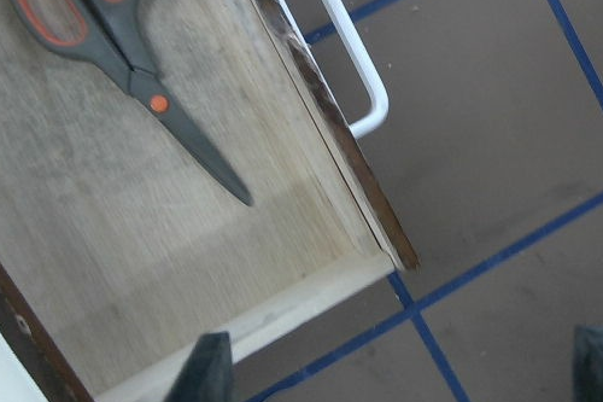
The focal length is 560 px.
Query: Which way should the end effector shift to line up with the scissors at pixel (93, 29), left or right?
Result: Left
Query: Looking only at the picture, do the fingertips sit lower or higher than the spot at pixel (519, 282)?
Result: Lower
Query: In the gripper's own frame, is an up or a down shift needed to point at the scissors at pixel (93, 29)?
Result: Up
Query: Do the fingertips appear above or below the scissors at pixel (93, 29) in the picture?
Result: Below
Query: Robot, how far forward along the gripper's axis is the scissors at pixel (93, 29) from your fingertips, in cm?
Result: Around 16.5 cm
